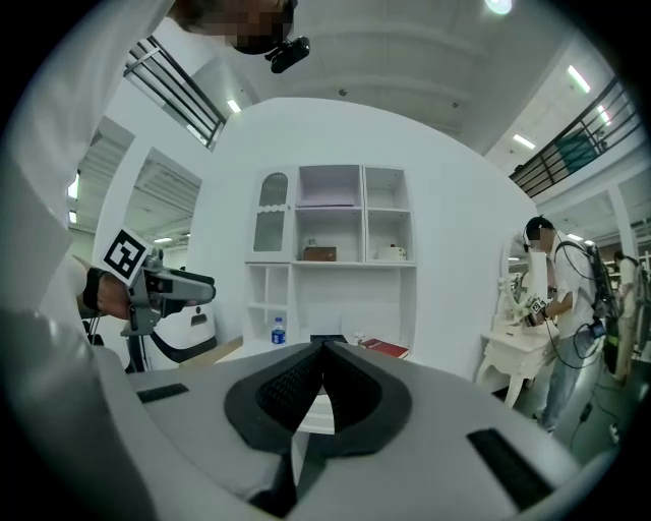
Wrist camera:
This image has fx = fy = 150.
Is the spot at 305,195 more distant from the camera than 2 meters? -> no
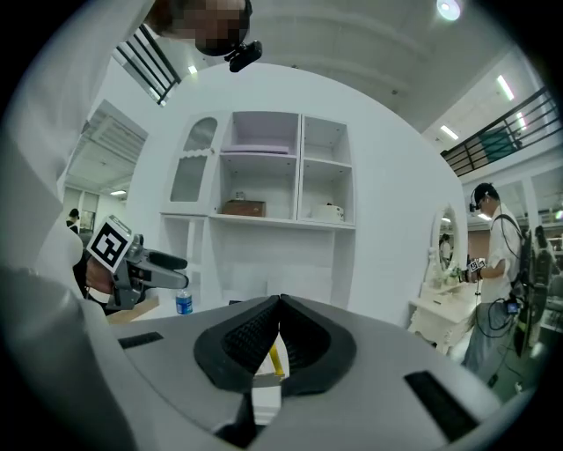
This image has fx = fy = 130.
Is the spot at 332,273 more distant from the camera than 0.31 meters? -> yes
